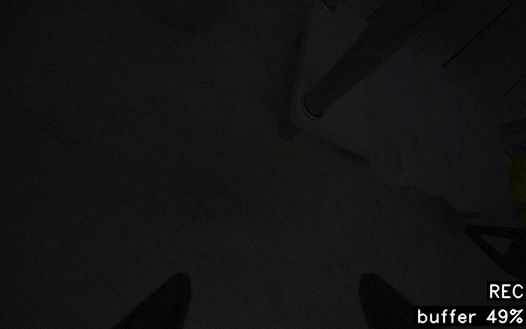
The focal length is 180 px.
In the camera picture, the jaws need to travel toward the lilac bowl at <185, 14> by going up.
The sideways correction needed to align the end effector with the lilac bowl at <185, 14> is 0.08 m to the left.
